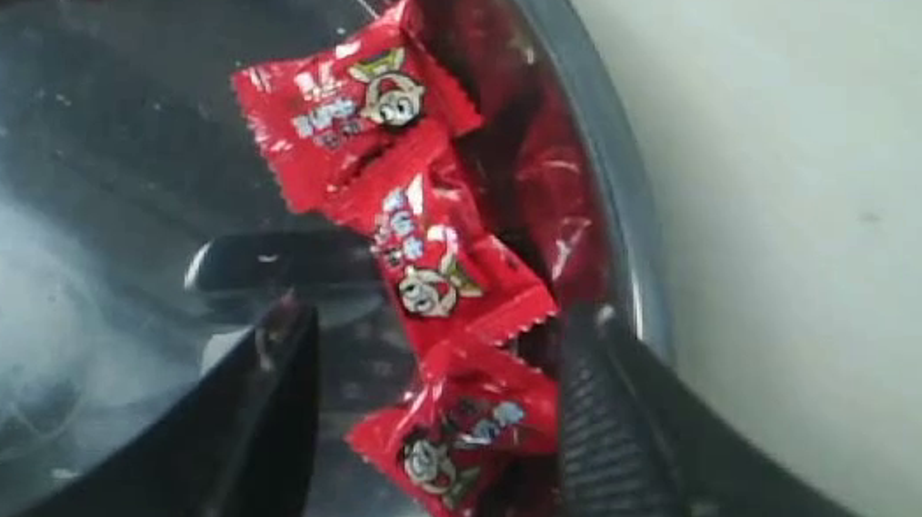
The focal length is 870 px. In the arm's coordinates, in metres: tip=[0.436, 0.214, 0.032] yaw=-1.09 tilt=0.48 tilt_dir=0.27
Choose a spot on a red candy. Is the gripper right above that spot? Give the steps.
Red candy: pixel (461, 436)
Going straight down, the gripper lands at: (422, 333)
Error right in the image ≈ 0.007 m
Error up in the image ≈ -0.017 m
Image right, in the arm's axes = (cos(yaw), sin(yaw)) = (cos(-1.09), sin(-1.09)) = (0.462, -0.887)
Image up, in the arm's axes = (-sin(yaw), cos(yaw)) = (0.887, 0.462)
Move = error right × image right + error up × image up = 0.007 × (0.462, -0.887) + (-0.017) × (0.887, 0.462) = (-0.012, -0.014) m
New position = tip + move = (0.436, 0.214) + (-0.012, -0.014) = (0.424, 0.200) m
Distance to move = √((-0.012)² + (-0.014)²) = 0.018 m
Lined up (within 0.02 m)? 0.018 < 0.02, so yes
